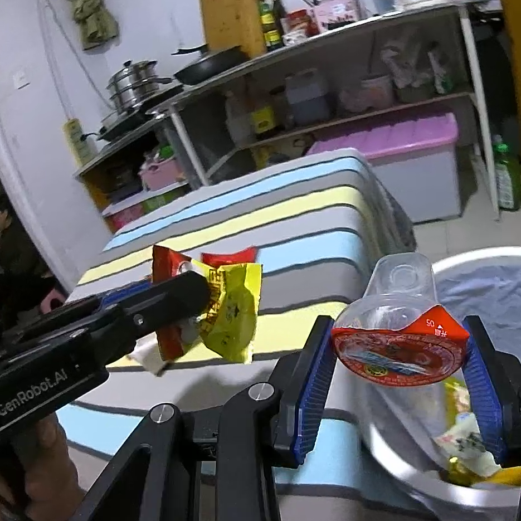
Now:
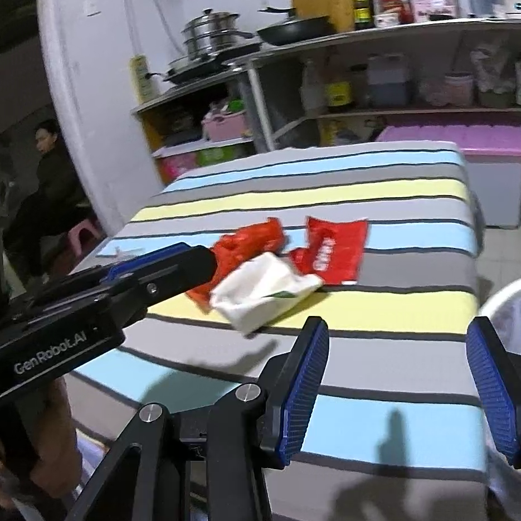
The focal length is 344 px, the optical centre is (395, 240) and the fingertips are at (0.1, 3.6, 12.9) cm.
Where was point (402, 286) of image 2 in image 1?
[280, 306]
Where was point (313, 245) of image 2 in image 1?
[212, 279]
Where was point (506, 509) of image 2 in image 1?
[439, 516]
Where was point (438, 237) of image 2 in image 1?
[320, 249]
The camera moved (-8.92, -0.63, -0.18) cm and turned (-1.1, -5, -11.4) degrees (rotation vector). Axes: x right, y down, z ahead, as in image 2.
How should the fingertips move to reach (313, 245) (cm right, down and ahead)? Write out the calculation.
Match in image 1: (212, 279)
Lens distortion: too large to triangulate
Depth ~ 33.6 cm
Right of the camera = (x - centre x) * depth / focal length = (313 - 395) * 33.6 / 344 = -8.0 cm
Down from the camera = (y - centre y) * depth / focal length = (245 - 240) * 33.6 / 344 = 0.5 cm
Offset = (right, down, depth) - fingertips = (-8.0, 0.5, 33.6) - (0.1, 3.6, 12.9) = (-8.1, -3.1, 20.7) cm
Would closing now pinch that exact spot? no
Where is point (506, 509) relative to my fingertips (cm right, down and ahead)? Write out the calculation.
Match in image 1: (439, 516)
Lens distortion: too large to triangulate
Depth ~ 22.4 cm
Right of the camera ~ 9.9 cm
Down from the camera ~ 24.0 cm
Offset = (right, down, depth) - fingertips = (9.9, 24.0, 22.4) - (0.1, 3.6, 12.9) = (9.8, 20.4, 9.5) cm
Would closing now pinch that exact spot? no
